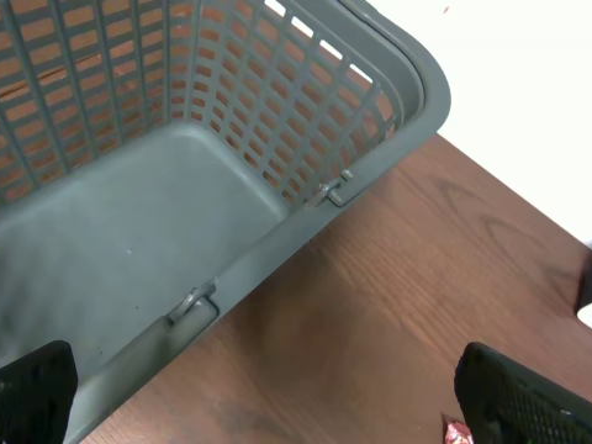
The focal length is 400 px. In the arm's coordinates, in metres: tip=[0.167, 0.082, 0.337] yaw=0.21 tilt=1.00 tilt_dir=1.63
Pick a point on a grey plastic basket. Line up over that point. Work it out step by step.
Grey plastic basket: at (174, 185)
Where the gripper would land: (178, 432)
Offset right in the image: about -0.036 m
Offset up in the image: about 0.264 m
Image right, in the arm's axes = (cos(yaw), sin(yaw)) = (cos(0.21), sin(0.21)) = (0.978, 0.208)
Image up, in the arm's axes = (-sin(yaw), cos(yaw)) = (-0.208, 0.978)
Move = offset right * image right + offset up * image up = -0.036 * (0.978, 0.208) + 0.264 * (-0.208, 0.978) = (-0.090, 0.251) m
Target = tip + move = (0.167, 0.082) + (-0.090, 0.251) = (0.077, 0.333) m
Distance to move = sqrt((-0.090)^2 + 0.251^2) = 0.267 m
Lined up before the move (within 0.02 m)? 0.267 >= 0.02, so no
